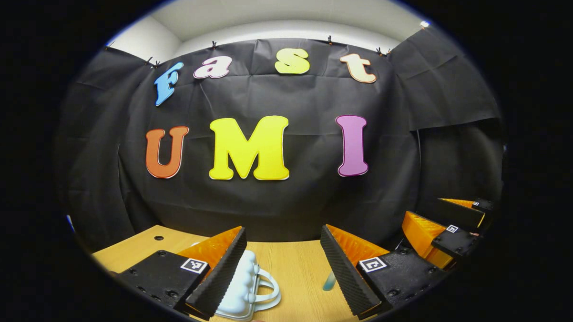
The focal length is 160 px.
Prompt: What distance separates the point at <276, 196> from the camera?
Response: Approximately 23.3in.

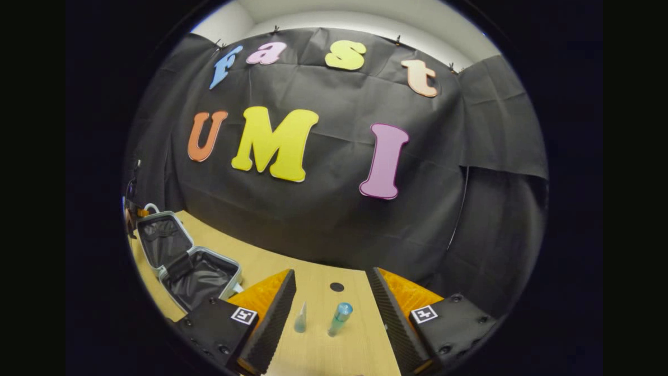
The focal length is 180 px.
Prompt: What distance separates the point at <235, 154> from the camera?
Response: Approximately 27.3in.

